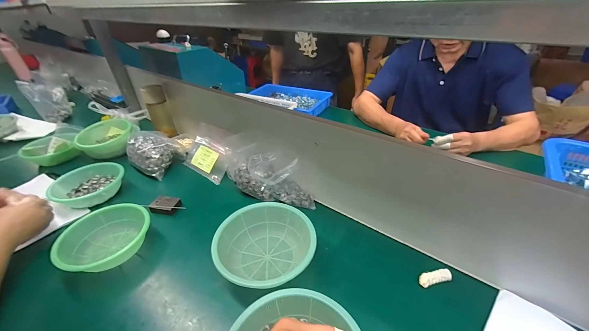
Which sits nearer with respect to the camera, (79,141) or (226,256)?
(226,256)

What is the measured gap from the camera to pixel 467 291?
42.9 centimetres

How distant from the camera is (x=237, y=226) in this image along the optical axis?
1.747ft

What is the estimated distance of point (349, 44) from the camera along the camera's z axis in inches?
47.64

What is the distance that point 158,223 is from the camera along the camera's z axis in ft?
1.98

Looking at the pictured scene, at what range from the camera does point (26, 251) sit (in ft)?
1.72

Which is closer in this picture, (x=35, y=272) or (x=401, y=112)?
(x=35, y=272)

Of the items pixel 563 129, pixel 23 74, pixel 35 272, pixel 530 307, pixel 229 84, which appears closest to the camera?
pixel 530 307

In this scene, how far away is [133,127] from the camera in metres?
0.88

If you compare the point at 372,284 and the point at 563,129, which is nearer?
the point at 372,284

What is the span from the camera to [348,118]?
3.664ft

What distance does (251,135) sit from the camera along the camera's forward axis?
0.75 m

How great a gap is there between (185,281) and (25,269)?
1.097 feet

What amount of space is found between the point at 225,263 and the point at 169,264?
5.08 inches

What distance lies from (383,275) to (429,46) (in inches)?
33.53

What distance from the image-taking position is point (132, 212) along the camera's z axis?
58.8cm

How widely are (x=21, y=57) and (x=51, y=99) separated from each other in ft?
4.03

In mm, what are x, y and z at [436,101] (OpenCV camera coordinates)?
(562, -252, 987)

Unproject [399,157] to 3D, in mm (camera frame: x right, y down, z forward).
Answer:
(298, -23, 705)

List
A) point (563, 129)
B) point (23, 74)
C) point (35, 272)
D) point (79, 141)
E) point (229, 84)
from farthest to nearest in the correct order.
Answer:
point (23, 74)
point (563, 129)
point (229, 84)
point (79, 141)
point (35, 272)

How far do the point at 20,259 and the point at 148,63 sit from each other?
2.851ft

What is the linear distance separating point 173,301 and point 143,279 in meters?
0.11

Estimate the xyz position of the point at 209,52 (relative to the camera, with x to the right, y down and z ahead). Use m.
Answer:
(-0.348, -0.461, 1.018)
